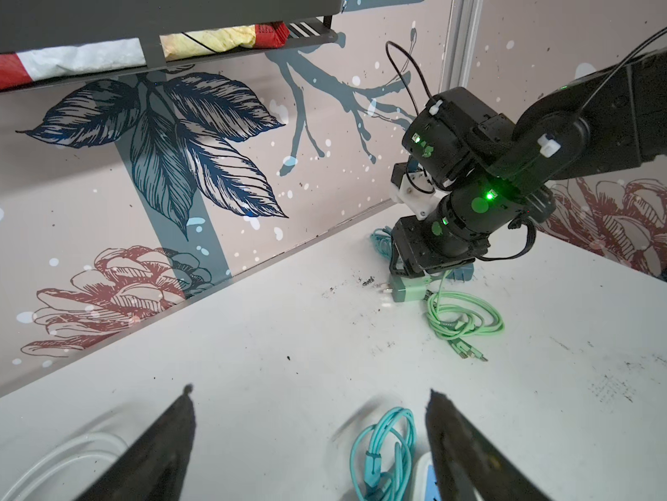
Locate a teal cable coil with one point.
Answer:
(383, 451)

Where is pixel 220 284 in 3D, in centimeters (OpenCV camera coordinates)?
(-21.1, 5.8, 50.4)

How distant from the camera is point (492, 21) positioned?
1.812 ft

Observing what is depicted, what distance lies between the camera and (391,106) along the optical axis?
0.60 metres

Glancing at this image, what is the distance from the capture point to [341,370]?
0.36 m

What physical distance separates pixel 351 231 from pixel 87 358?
1.570 feet

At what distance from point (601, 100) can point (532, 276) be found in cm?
34.1

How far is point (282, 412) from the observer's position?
0.32m

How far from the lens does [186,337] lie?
399 mm

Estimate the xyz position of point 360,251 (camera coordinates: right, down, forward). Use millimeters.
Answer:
(48, 1, 539)

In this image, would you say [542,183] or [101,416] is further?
[101,416]

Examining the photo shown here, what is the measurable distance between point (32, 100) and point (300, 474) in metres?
0.47

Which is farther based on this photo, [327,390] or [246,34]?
[327,390]

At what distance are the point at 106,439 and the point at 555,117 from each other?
50.3 centimetres

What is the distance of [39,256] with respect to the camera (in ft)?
1.10

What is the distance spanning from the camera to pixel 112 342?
398mm

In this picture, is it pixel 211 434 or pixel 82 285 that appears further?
pixel 82 285

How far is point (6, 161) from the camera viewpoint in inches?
11.21

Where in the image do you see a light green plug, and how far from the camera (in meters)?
(407,288), 0.427 meters
